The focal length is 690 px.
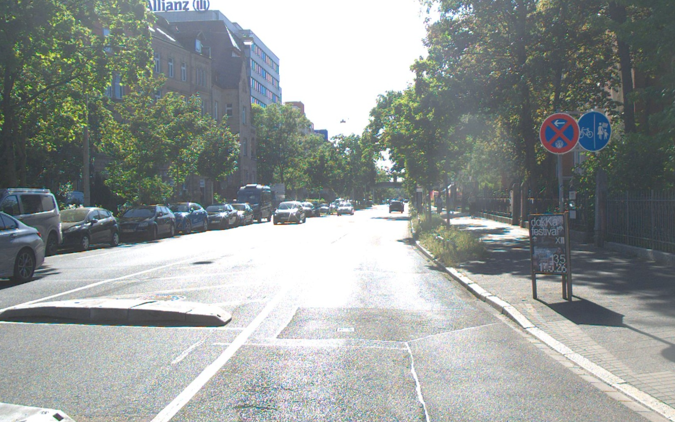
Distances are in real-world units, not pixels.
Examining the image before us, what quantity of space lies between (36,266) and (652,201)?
12.9m

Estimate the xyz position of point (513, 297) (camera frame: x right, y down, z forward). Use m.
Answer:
(2.77, 1.29, 10.65)

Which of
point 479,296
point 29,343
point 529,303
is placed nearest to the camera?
point 29,343

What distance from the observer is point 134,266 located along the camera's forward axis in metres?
16.5

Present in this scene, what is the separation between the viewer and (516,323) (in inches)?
352

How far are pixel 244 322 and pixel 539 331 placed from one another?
3725 mm

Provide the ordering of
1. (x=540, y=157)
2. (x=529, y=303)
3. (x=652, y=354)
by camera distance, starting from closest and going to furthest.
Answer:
(x=652, y=354)
(x=529, y=303)
(x=540, y=157)

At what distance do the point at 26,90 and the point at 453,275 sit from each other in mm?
20751

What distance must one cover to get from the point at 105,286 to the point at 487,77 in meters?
18.4

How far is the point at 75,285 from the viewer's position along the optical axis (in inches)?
491

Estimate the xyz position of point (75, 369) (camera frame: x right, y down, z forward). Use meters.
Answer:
(-2.38, 1.37, 6.35)

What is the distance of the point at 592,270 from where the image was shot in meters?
13.1

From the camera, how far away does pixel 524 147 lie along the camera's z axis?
1110 inches

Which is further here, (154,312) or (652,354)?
(154,312)

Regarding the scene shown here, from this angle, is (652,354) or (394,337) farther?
(394,337)

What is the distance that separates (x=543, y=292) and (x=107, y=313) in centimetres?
657

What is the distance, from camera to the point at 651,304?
9098mm

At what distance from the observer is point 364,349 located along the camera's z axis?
7276 millimetres

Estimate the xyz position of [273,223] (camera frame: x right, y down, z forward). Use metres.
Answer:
(-4.27, 0.82, 46.37)

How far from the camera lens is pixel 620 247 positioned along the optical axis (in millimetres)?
16457

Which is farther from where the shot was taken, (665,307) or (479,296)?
(479,296)

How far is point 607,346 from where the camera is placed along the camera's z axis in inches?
286

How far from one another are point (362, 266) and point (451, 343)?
28.4 ft
